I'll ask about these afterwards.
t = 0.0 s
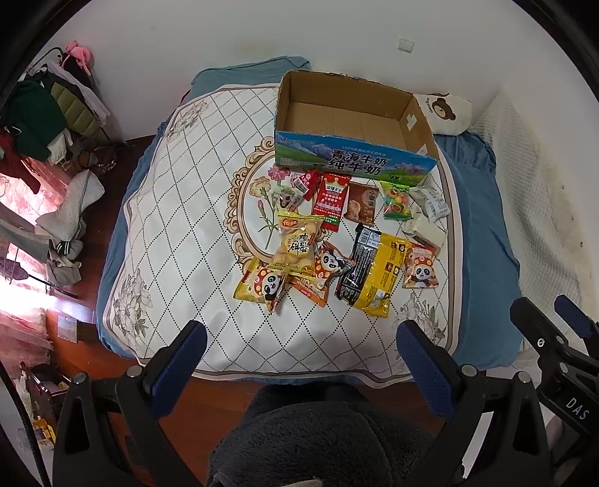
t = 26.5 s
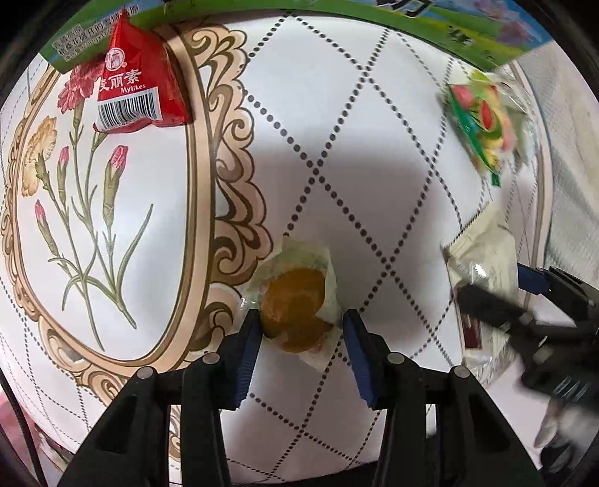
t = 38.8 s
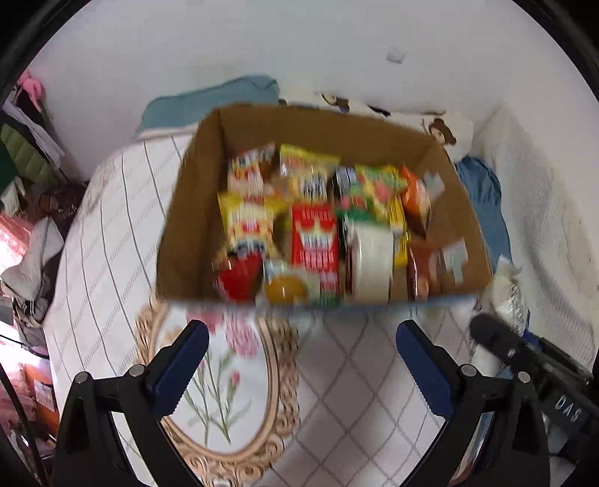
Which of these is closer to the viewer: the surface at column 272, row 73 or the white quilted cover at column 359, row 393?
the white quilted cover at column 359, row 393

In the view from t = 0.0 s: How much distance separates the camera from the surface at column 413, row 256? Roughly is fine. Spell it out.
thirty-five centimetres

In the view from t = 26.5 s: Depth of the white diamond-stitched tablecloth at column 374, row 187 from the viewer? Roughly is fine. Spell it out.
ten centimetres

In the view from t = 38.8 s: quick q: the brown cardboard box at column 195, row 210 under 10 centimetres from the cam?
no

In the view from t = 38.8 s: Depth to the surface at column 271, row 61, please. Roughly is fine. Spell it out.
seventy-five centimetres

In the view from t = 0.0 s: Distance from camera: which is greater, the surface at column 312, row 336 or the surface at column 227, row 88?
the surface at column 227, row 88

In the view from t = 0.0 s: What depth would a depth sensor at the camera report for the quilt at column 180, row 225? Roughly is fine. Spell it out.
thirty-five centimetres

